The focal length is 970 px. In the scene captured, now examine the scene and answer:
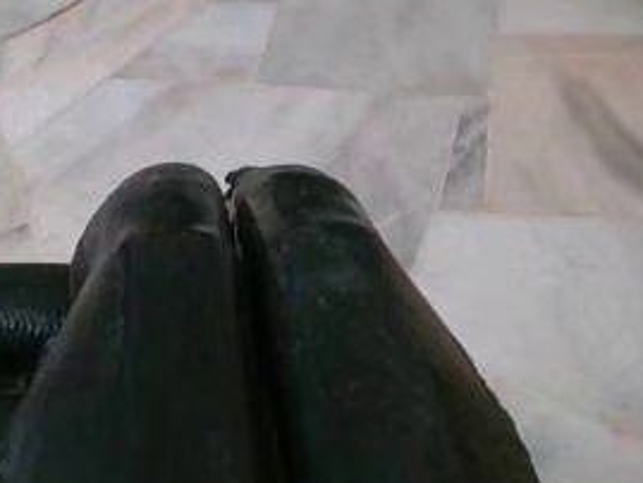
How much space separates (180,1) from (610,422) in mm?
868

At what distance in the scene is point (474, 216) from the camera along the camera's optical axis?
3.773 ft

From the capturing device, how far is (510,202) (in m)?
1.16

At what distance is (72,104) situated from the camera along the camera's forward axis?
1.33 m

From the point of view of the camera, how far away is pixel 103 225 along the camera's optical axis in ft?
0.26

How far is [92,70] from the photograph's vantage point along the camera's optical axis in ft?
4.50

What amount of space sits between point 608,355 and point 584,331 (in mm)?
33

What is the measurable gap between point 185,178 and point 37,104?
133.1 centimetres

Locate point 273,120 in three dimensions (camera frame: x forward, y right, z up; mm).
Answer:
(1272, -66, 160)

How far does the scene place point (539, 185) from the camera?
1170 mm

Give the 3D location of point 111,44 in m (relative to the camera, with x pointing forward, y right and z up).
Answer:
(1.405, -0.318, 0.296)

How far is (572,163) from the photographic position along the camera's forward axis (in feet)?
3.89

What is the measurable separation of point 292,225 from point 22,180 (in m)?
1.24

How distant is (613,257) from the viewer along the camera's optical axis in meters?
1.10

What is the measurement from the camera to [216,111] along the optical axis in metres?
1.29

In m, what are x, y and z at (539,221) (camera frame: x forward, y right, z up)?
(1.139, 0.243, 0.025)
